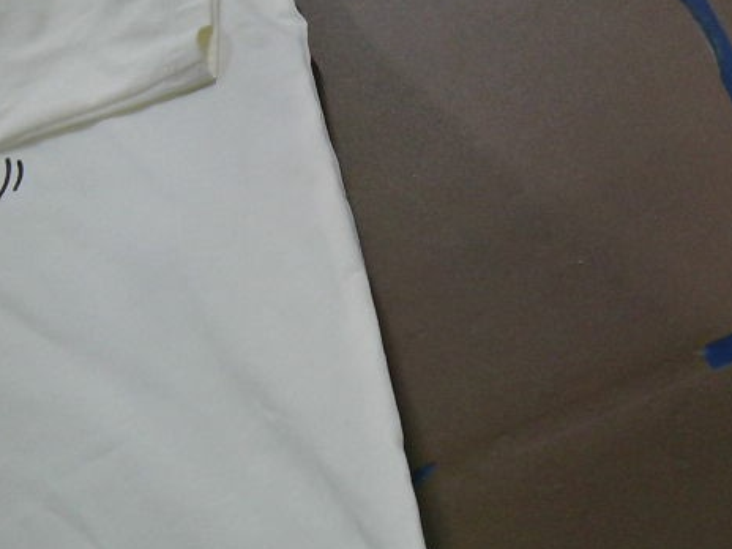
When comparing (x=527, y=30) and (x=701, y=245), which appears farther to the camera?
(x=527, y=30)

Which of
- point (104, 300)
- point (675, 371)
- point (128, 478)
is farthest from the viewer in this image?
point (104, 300)

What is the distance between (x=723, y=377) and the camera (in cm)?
28.0

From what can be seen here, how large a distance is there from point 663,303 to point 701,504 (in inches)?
3.12

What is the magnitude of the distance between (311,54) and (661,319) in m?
0.189

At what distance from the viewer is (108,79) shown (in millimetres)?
350

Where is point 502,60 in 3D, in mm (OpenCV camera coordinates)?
(59, -92, 317)

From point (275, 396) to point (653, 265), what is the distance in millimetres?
165

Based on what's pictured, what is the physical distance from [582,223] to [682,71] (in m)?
0.075

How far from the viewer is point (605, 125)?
30.4cm

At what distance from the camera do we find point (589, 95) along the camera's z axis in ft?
1.009

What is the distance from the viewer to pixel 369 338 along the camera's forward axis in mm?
305

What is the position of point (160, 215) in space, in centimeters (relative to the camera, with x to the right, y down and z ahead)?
(-9.3, -2.7, 33.5)

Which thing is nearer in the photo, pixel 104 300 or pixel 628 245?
pixel 628 245

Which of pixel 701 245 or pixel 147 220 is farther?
pixel 147 220

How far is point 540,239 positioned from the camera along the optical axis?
30.2 centimetres

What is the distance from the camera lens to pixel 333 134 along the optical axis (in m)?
0.324

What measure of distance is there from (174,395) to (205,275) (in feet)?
0.178

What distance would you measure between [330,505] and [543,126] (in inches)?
7.10

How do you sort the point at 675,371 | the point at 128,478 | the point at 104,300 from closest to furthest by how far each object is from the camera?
the point at 675,371, the point at 128,478, the point at 104,300

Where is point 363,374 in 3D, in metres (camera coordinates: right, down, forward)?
(-0.001, 0.042, 0.302)

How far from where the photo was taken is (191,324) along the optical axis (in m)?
0.325

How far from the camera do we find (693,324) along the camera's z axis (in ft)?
0.937
